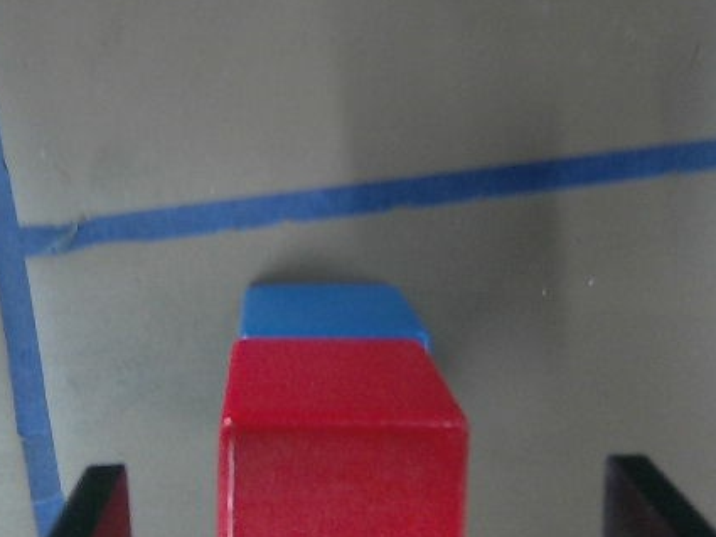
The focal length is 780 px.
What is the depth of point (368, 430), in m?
0.15
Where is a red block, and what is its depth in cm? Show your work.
Location: (342, 430)
Opposite edges: (219, 467), (465, 470)
Size in the image = sqrt((465 - 219)^2 + (470 - 467)^2) = 246 px
True size ≈ 4.8 cm
Depth = focal length * true size / size in the image = 780 * 4.8 / 246 = 15.2 cm
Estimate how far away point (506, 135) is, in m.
0.24
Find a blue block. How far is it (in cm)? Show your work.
Location: (278, 310)
Opposite edges: (243, 306), (416, 317)
Size in the image = sqrt((416 - 243)^2 + (317 - 306)^2) = 173 px
True size ≈ 4.9 cm
Depth = focal length * true size / size in the image = 780 * 4.9 / 173 = 22.1 cm
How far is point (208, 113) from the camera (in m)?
0.24
